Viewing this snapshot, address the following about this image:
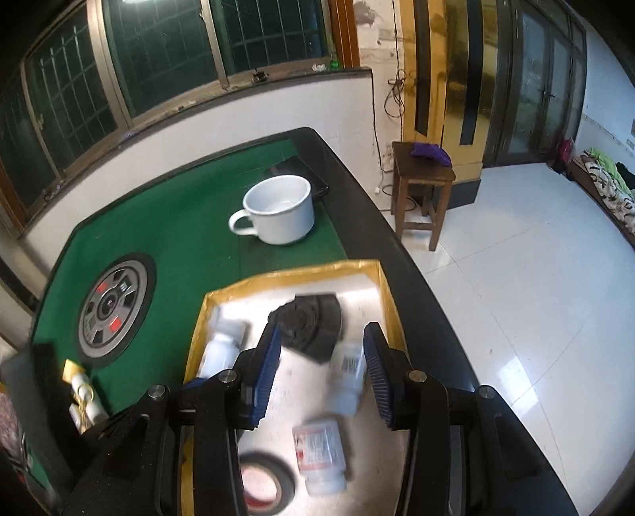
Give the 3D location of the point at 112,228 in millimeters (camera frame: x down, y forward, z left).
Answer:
(-104, 455, 526)

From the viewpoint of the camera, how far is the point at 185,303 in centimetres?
28.6

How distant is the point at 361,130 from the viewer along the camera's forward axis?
1289 millimetres

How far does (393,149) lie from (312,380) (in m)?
1.166

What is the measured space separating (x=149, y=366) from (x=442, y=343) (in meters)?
0.336

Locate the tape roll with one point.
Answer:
(270, 482)

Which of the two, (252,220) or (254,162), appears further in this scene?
(254,162)

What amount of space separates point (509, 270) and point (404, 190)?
0.818m

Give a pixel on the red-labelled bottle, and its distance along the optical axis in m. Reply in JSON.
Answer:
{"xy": [319, 451], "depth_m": 0.137}

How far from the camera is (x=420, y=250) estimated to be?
1265 mm

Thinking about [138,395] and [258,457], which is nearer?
[258,457]

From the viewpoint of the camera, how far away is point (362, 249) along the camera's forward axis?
302mm

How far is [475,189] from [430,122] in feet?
1.957

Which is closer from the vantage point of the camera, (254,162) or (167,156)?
(254,162)

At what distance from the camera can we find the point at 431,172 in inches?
35.91

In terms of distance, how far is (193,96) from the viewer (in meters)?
0.938

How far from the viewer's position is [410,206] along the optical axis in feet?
4.811

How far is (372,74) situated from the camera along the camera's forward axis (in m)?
1.017

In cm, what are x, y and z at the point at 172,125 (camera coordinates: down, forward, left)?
(-73.9, 93.4, 75.0)
